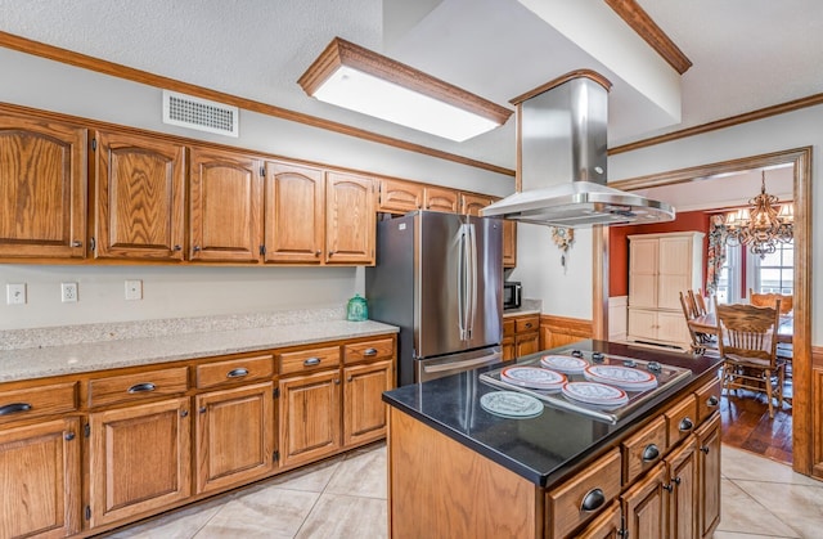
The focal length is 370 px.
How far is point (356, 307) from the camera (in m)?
3.15
